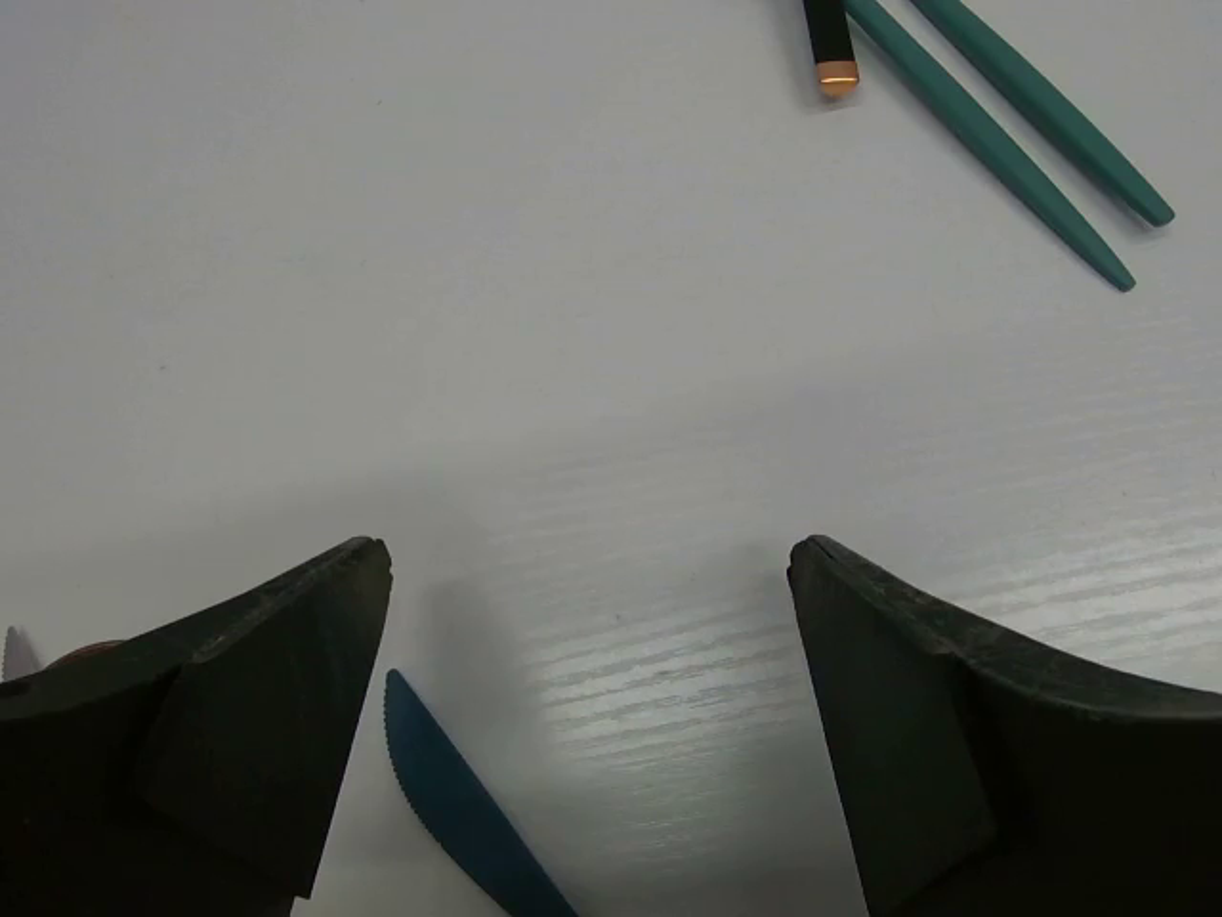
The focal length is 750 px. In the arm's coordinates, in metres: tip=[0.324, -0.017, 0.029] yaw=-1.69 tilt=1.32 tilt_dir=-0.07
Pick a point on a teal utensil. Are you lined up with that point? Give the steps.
Teal utensil: at (1028, 90)
Spot straight below the gripper: (604, 574)
Gap right in the image ≈ 0.111 m
Gap up in the image ≈ 0.116 m
Image right, in the arm's axes = (cos(yaw), sin(yaw)) = (cos(-1.69), sin(-1.69)) = (-0.119, -0.993)
Image up, in the arm's axes = (-sin(yaw), cos(yaw)) = (0.993, -0.119)
Move = gap right × image right + gap up × image up = 0.111 × (-0.119, -0.993) + 0.116 × (0.993, -0.119) = (0.102, -0.124) m
Goal = tip + move = (0.324, -0.017) + (0.102, -0.124) = (0.426, -0.141) m
Length of the move = √(0.102² + (-0.124)²) = 0.161 m
Lined up (within 0.02 m)? 0.161 ≥ 0.02, so no
